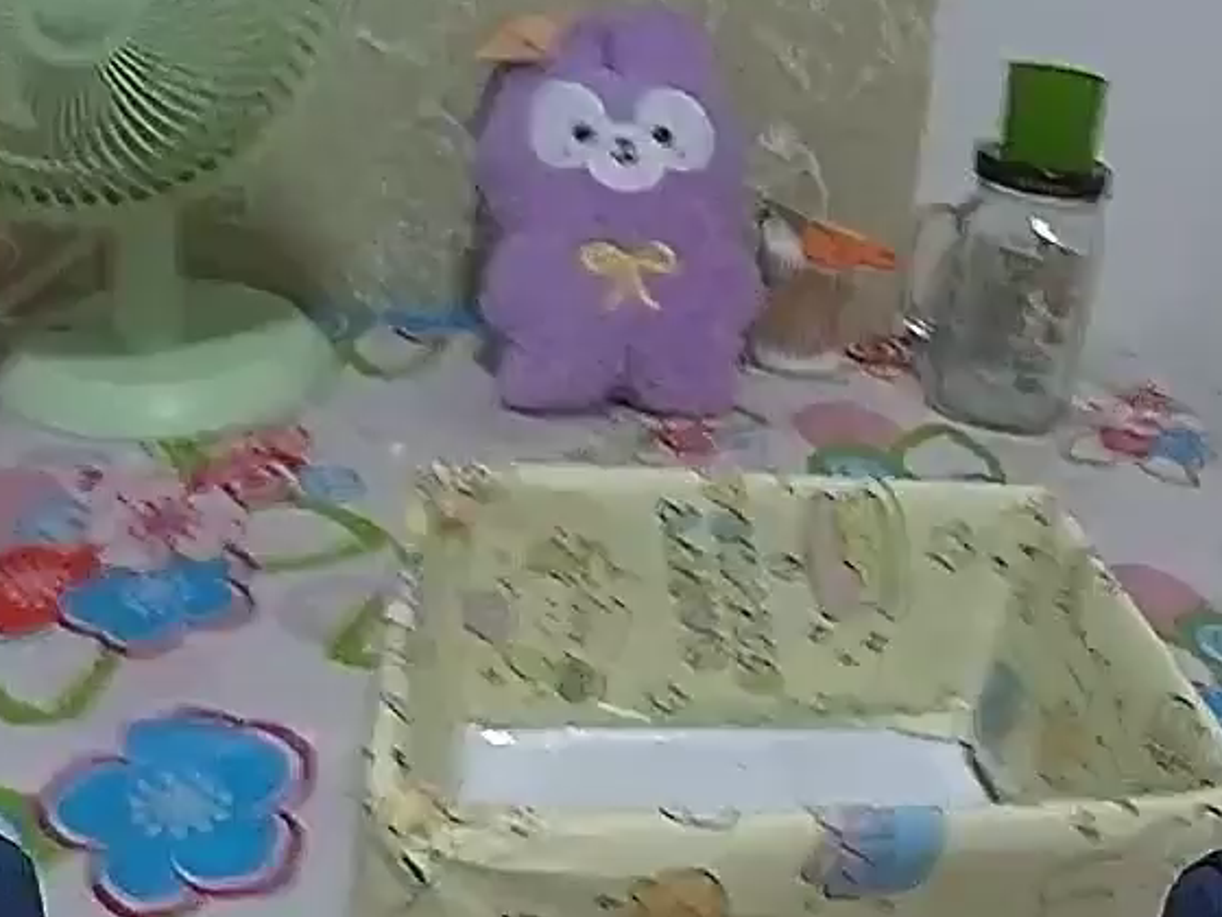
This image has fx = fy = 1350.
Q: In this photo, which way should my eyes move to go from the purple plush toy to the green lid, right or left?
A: right
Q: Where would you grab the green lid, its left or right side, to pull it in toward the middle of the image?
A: left
